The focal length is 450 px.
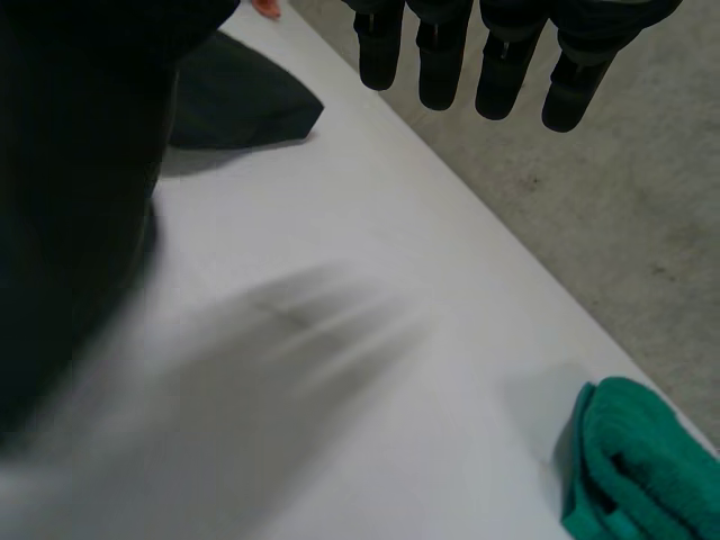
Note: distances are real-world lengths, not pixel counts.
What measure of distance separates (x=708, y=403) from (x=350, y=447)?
59.5 centimetres

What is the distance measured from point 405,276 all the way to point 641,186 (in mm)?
405

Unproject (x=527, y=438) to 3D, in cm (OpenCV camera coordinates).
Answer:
(12.6, 12.7, 32.5)

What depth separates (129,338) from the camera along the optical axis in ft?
0.641

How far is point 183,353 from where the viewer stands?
0.206 metres

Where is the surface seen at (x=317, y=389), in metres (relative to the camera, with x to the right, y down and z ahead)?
(-0.021, 0.067, 0.239)

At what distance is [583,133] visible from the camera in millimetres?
602

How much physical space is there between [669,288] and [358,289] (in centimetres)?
48.8

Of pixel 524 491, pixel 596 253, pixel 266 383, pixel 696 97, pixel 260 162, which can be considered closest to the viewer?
pixel 266 383

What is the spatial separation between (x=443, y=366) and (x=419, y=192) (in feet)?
0.876

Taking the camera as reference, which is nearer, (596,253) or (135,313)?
(135,313)

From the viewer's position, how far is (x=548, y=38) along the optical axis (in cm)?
60.3

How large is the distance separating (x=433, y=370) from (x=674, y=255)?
452 millimetres

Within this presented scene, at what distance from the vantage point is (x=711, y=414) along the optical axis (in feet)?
1.910

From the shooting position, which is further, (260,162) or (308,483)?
(260,162)

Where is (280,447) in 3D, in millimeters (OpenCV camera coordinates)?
(-35, 83, 204)

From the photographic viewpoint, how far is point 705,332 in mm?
569

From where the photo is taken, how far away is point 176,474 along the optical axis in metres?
0.170

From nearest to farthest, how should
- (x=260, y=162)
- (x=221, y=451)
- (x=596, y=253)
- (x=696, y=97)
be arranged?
(x=221, y=451) < (x=260, y=162) < (x=696, y=97) < (x=596, y=253)

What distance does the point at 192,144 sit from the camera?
315mm

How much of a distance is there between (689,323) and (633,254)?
0.111 m

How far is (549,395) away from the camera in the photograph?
0.391 metres

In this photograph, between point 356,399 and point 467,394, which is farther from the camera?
point 467,394
